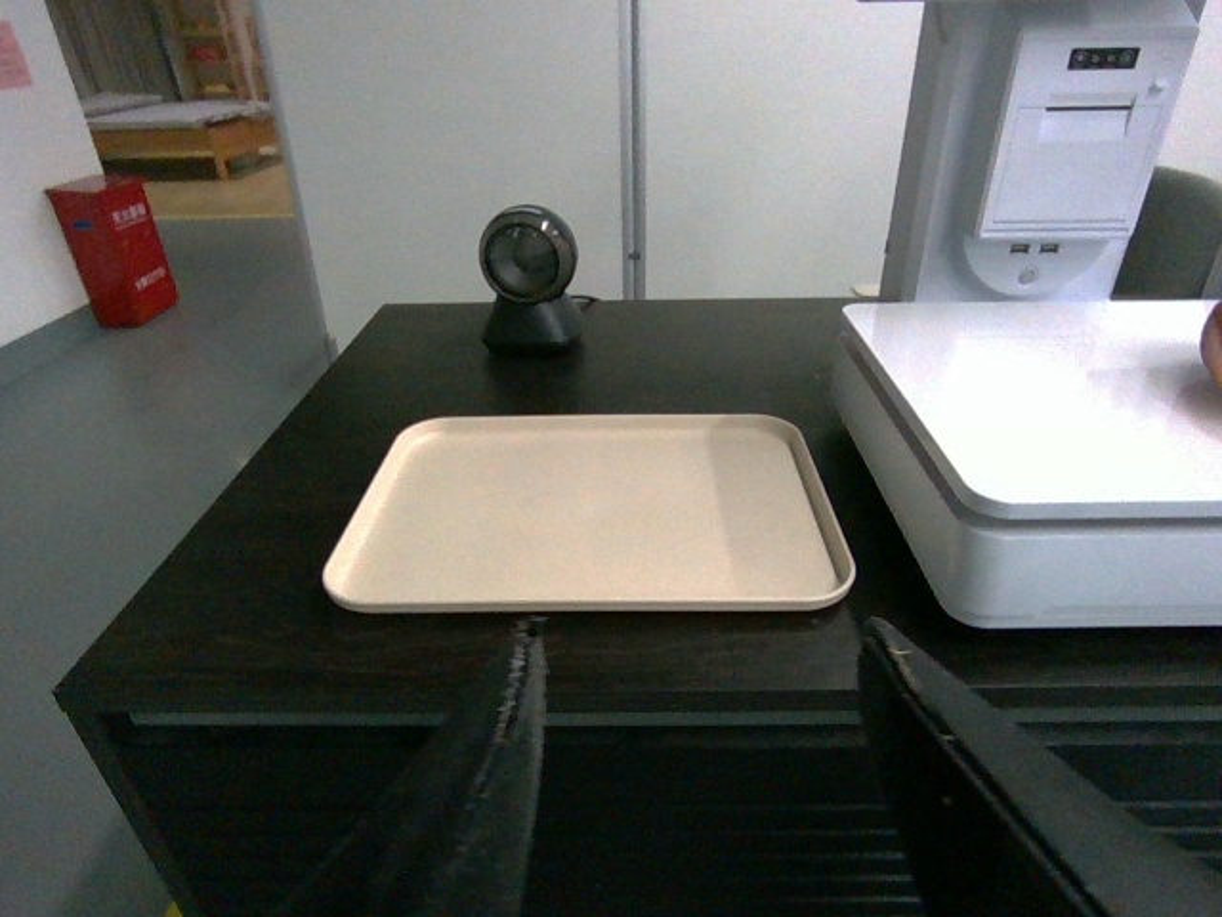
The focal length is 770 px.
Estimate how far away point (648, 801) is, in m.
0.399
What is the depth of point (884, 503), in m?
0.506
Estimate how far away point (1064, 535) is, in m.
0.359
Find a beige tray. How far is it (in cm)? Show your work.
Location: (652, 511)
Edges: (353, 514), (831, 512)
Span in the image = √((831 - 353)² + (514 - 512)²) = 478 px
True span ≈ 30.3 cm
Depth = focal length · true span / span in the image = 770 · 30.3 / 478 = 48.8 cm
